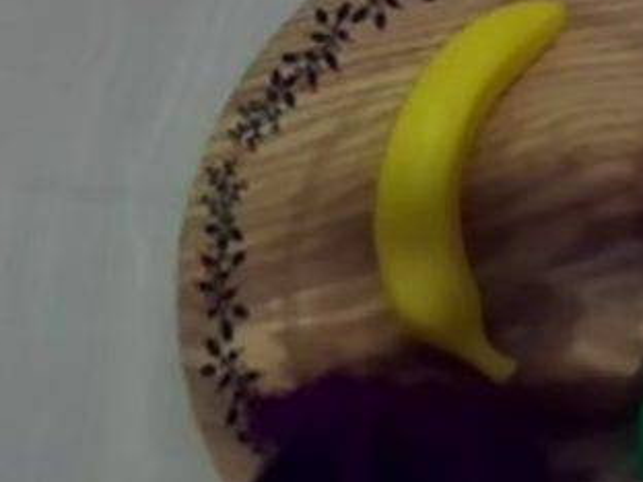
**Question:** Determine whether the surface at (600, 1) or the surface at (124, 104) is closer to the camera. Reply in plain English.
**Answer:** Checking the surface at (600, 1) against the surface at (124, 104), the one with less depth is the surface at (600, 1).

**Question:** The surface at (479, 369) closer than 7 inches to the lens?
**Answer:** Nope

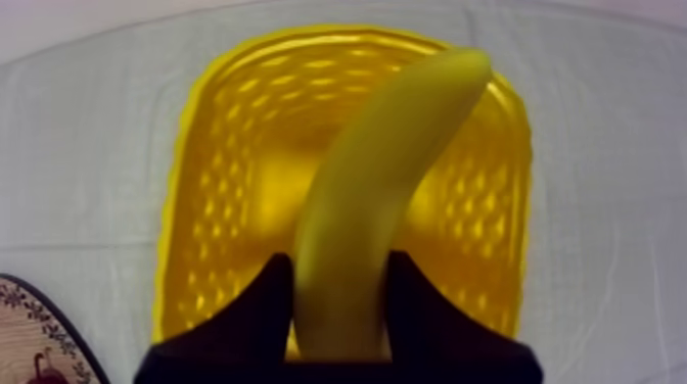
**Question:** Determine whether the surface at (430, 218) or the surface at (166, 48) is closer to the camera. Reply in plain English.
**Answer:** Checking the surface at (430, 218) against the surface at (166, 48), the one with less depth is the surface at (430, 218).

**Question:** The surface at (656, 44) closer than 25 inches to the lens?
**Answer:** Yep

